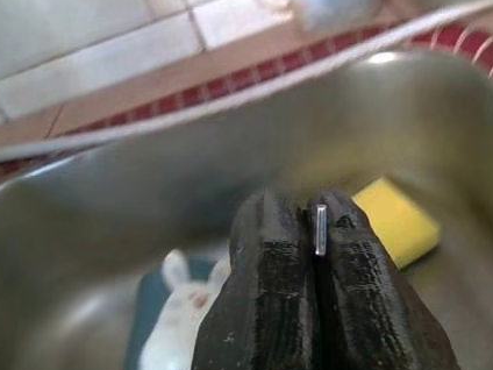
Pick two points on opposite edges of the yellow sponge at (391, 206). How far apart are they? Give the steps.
True size ≈ 7.1 cm
Opposite edges: (374, 180), (423, 255)
Size in the image = √((423 − 374)² + (255 − 180)²) = 90 px
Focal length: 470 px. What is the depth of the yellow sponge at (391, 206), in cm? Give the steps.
Depth = focal length × true size / size in the image = 470 × 7.1 / 90 = 37.1 cm
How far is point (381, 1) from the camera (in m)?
0.33
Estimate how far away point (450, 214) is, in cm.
34.8
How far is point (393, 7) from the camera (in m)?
0.33
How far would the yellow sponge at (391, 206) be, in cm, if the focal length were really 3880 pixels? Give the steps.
Depth = focal length × true size / size in the image = 3880 × 7.1 / 90 = 306.1 cm
